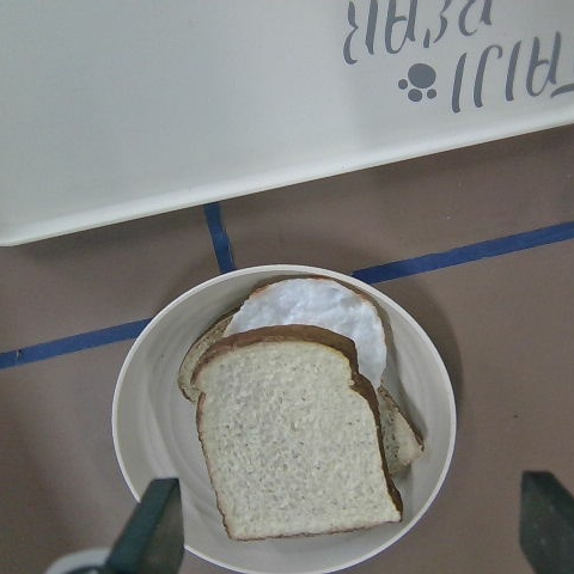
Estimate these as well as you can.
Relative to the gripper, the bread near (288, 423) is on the left.
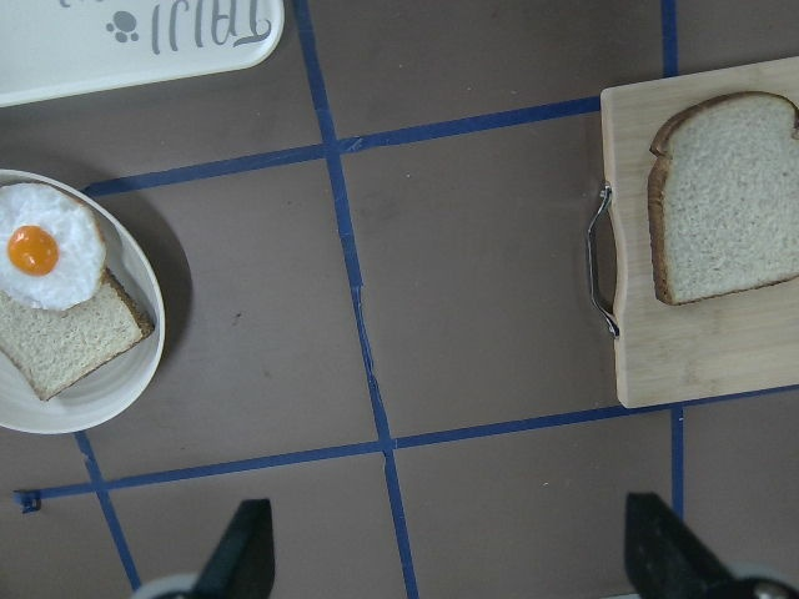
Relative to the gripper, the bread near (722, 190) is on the right.
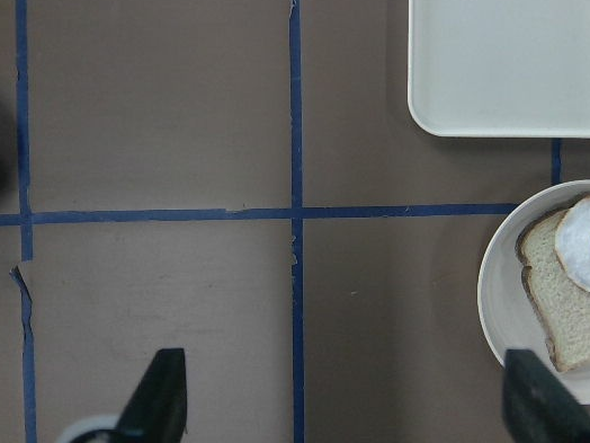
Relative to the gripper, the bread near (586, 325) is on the right.
